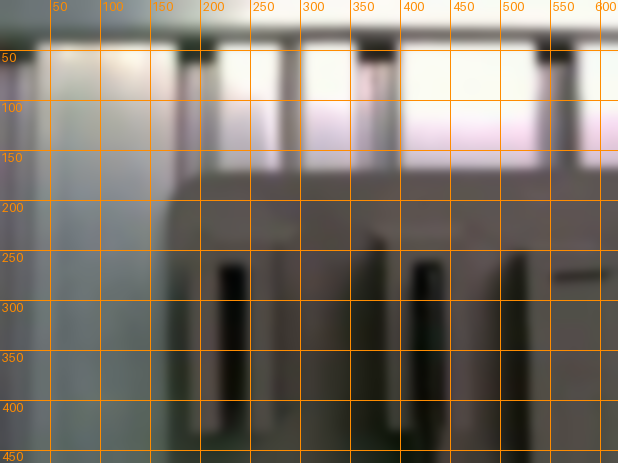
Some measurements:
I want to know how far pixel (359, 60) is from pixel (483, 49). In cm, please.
3 centimeters
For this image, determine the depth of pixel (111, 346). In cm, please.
19 centimeters
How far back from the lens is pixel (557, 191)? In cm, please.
18 centimeters
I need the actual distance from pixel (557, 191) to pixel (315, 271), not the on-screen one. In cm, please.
5 centimeters
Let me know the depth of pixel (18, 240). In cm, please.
19 centimeters
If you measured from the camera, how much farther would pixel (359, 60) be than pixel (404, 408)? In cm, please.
3 centimeters
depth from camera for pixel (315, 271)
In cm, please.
18 centimeters
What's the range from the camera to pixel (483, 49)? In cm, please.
19 centimeters
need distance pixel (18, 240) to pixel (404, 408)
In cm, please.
9 centimeters
